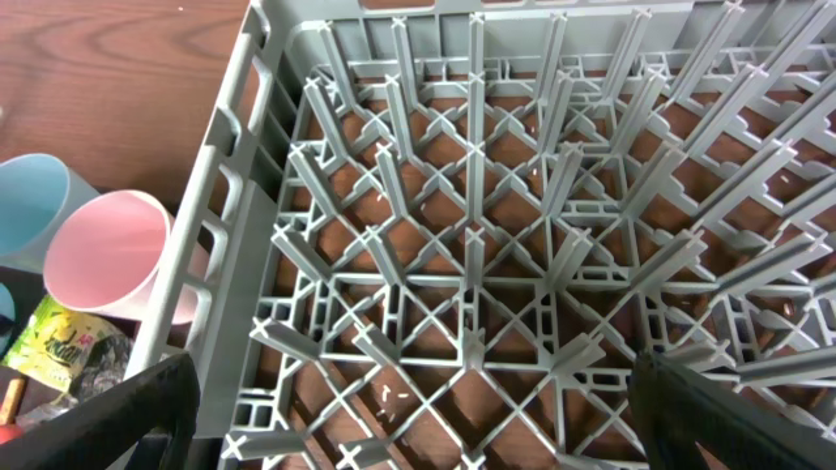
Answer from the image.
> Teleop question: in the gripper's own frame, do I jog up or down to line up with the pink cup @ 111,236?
down
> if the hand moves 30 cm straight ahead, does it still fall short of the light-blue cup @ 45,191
no
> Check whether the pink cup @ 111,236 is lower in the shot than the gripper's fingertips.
no
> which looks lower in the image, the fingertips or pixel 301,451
pixel 301,451
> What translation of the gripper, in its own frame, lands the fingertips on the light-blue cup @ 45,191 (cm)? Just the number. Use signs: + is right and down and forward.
(-26.3, 2.6, 20.9)
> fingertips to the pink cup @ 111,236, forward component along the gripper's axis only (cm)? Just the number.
16.1
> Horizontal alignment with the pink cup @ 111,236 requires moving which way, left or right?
left
